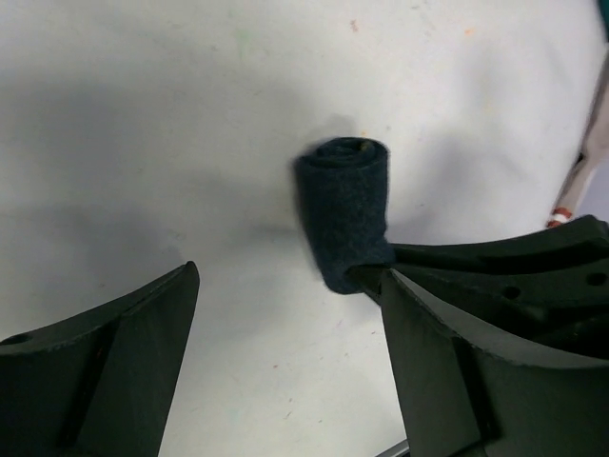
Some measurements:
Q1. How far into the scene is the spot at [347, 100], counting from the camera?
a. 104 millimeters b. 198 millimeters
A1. b

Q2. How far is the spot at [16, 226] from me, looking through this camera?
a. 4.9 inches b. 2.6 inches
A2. a

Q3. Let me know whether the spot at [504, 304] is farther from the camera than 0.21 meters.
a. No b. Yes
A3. a

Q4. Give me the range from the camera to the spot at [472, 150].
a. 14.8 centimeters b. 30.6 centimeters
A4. b

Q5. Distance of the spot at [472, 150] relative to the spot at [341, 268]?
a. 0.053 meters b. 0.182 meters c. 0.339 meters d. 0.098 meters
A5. b

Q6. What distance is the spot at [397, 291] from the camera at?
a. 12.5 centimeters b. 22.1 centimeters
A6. a

